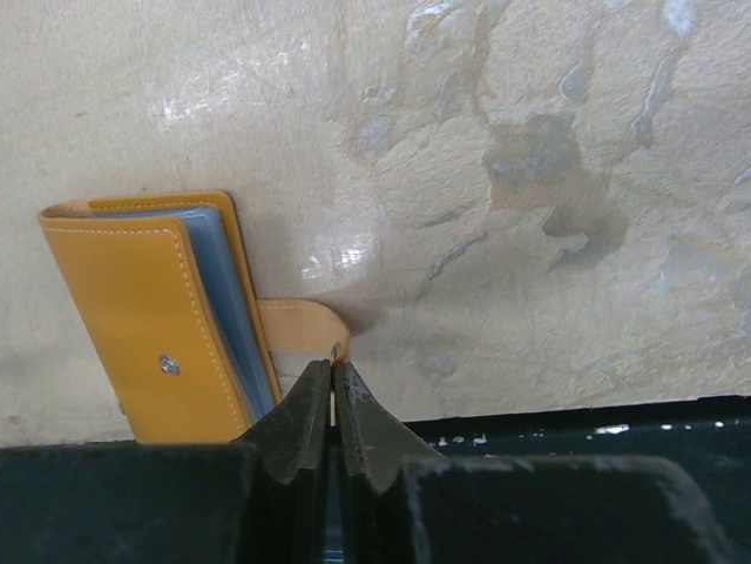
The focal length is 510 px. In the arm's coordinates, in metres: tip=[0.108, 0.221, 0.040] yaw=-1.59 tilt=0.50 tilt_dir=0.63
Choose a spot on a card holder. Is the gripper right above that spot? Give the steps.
Card holder: at (149, 249)
Spot straight below the gripper: (365, 325)
Gap right in the picture ≈ -0.057 m
Gap up in the picture ≈ 0.034 m
Picture right, in the arm's axes = (cos(yaw), sin(yaw)) = (cos(-1.59), sin(-1.59)) = (-0.019, -1.000)
Picture up, in the arm's axes = (-sin(yaw), cos(yaw)) = (1.000, -0.019)
Move = gap right × picture right + gap up × picture up = -0.057 × (-0.019, -1.000) + 0.034 × (1.000, -0.019) = (0.035, 0.056) m
Goal = tip + move = (0.108, 0.221) + (0.035, 0.056) = (0.143, 0.277) m
Length of the move = √(0.035² + 0.056²) = 0.066 m
Lined up (within 0.02 m)? 0.066 ≥ 0.02, so no
